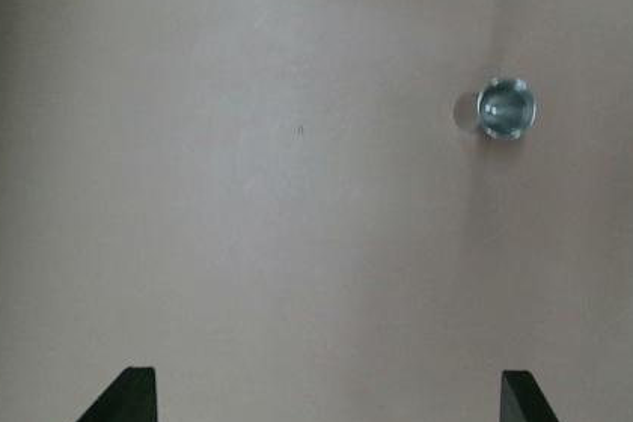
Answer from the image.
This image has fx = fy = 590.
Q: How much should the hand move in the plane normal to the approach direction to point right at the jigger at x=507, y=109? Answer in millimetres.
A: right: 145 millimeters and up: 74 millimeters
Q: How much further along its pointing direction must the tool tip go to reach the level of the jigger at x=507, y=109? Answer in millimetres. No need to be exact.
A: 414 millimeters
